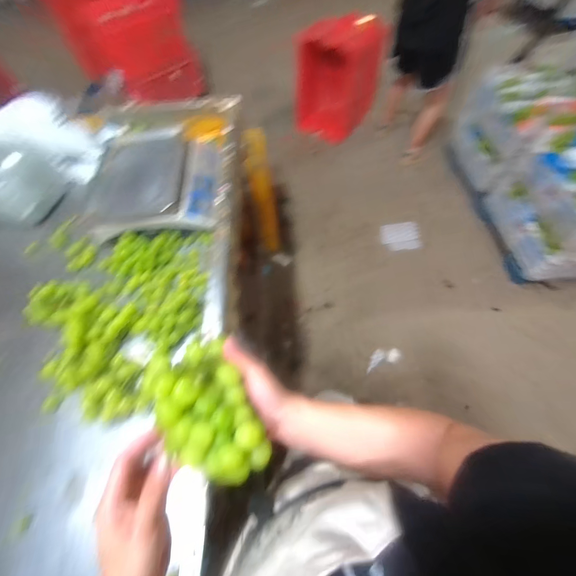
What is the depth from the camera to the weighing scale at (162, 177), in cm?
74.3
